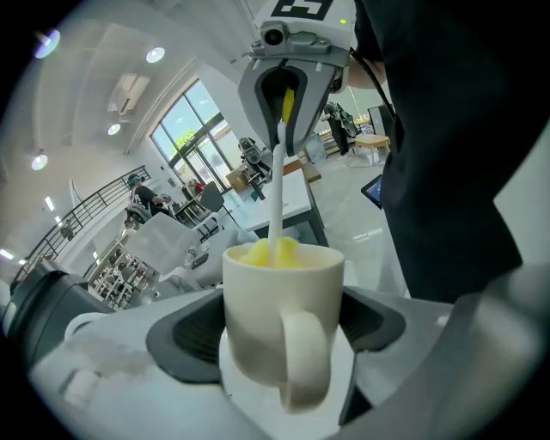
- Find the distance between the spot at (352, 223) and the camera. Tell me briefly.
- The range from the camera to the spot at (352, 223) is 1.408 meters.
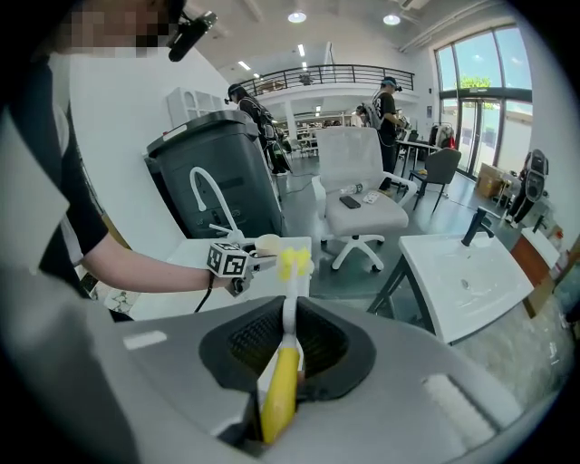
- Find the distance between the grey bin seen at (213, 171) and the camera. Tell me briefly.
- The range from the camera to the grey bin seen at (213, 171) is 0.551 meters.
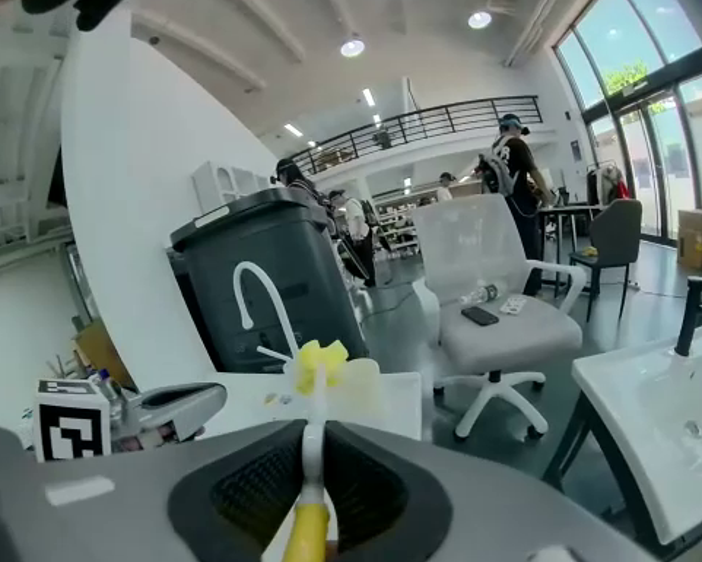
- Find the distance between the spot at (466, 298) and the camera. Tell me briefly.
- The range from the camera to the spot at (466, 298) is 0.851 meters.
